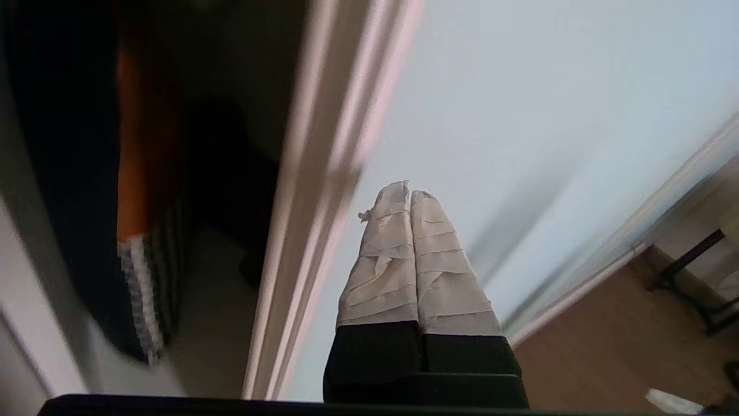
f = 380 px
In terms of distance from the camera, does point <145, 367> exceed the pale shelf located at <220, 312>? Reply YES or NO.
NO

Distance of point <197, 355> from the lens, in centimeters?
52.6 centimeters

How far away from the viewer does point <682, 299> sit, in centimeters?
193.1 centimeters

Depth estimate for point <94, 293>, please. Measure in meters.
0.404 meters

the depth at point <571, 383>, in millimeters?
1406 millimeters

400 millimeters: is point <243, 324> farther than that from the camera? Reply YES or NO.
YES

